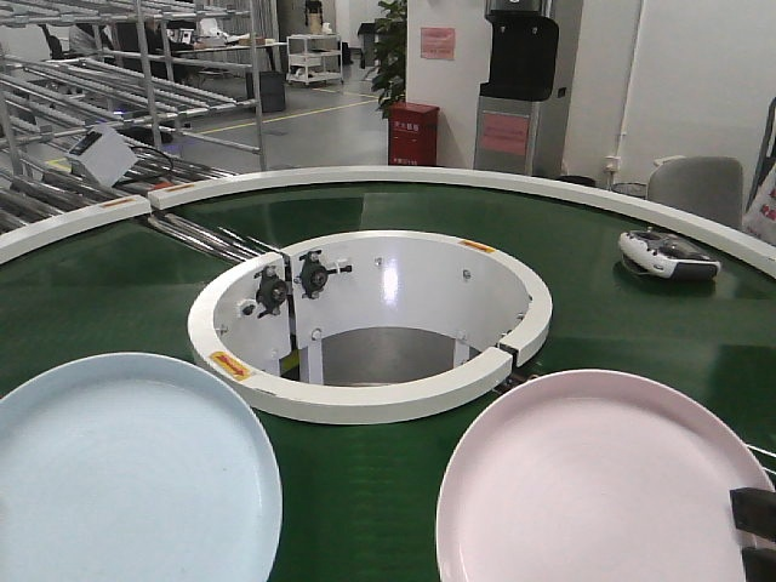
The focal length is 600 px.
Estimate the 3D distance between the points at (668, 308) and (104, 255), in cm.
118.0
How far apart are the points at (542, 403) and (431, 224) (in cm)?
115.6
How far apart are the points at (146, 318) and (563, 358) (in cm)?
72.5
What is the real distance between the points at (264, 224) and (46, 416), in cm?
117.8
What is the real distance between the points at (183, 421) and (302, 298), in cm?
91.1
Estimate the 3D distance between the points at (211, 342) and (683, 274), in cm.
89.9
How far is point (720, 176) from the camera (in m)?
1.795
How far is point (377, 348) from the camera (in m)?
2.425
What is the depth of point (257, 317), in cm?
118.0
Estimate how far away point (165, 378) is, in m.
0.375
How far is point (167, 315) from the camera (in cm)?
106.9
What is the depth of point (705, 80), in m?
3.097
